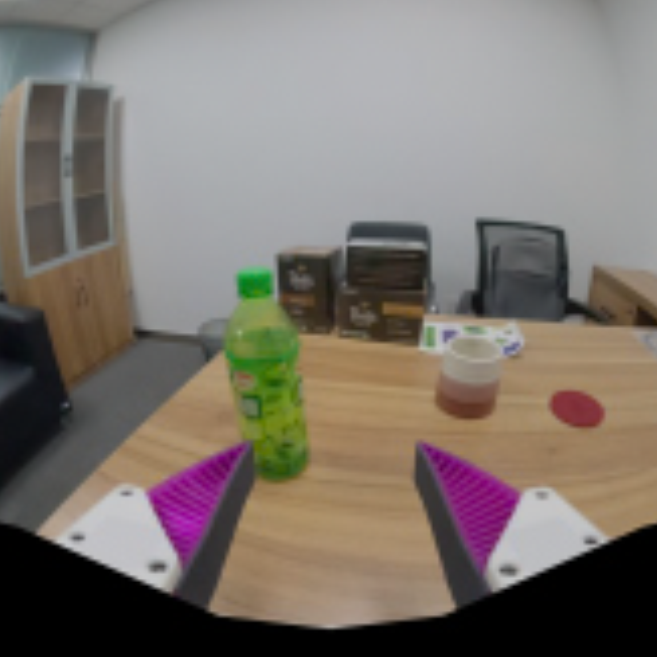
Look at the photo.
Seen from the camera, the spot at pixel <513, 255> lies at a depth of one hundred twenty centimetres.
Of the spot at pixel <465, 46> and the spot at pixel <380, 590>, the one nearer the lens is the spot at pixel <380, 590>.
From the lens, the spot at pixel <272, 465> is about thirty-one centimetres away.
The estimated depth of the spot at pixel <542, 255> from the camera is one hundred eighteen centimetres.
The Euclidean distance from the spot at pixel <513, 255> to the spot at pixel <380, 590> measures one hundred twenty-nine centimetres.
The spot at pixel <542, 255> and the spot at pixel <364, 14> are one hundred fifty-four centimetres apart.
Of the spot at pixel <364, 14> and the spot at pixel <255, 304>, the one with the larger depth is the spot at pixel <364, 14>.
